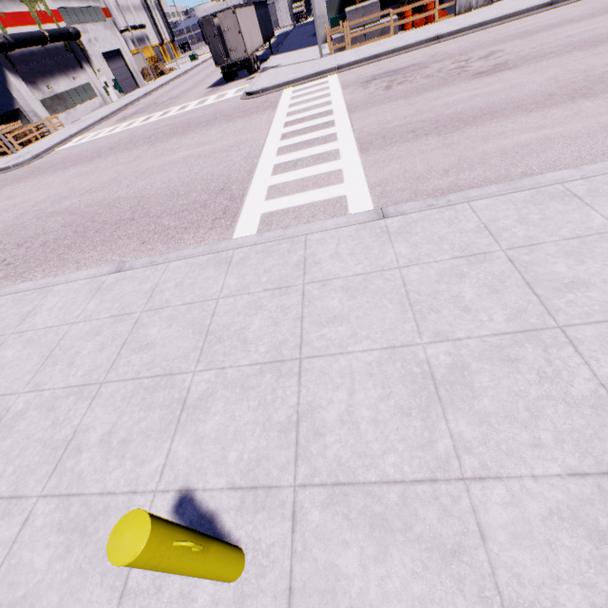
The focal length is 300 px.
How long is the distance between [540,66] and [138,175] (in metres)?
13.6

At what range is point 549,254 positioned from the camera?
354 cm

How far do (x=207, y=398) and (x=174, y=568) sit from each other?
179 centimetres

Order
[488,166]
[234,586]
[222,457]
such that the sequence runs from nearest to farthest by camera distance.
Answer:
1. [234,586]
2. [222,457]
3. [488,166]

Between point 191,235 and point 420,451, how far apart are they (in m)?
6.20

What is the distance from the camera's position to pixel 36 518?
2.84 m

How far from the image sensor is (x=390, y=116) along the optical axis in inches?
358

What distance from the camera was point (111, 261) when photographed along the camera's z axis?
22.5 ft

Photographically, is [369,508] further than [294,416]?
No

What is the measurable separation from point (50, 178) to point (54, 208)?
6.07m

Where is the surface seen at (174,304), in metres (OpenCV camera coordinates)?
(-1.99, 0.01, 4.67)

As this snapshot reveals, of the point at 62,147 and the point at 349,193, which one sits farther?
the point at 62,147

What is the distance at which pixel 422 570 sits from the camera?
1.96 meters

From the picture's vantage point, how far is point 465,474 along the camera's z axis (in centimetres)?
226

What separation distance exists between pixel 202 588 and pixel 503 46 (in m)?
17.2

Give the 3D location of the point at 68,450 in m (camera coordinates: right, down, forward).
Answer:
(-2.53, 1.58, 3.28)

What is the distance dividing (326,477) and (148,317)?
351cm

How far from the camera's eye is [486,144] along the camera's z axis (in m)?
6.36

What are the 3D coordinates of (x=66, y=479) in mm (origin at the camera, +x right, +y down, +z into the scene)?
(-2385, 1757, 3047)

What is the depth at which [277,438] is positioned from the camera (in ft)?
9.21

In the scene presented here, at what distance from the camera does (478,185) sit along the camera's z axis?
538cm

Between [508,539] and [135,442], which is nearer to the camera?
[508,539]

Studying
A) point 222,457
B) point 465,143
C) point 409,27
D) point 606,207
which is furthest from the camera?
point 409,27
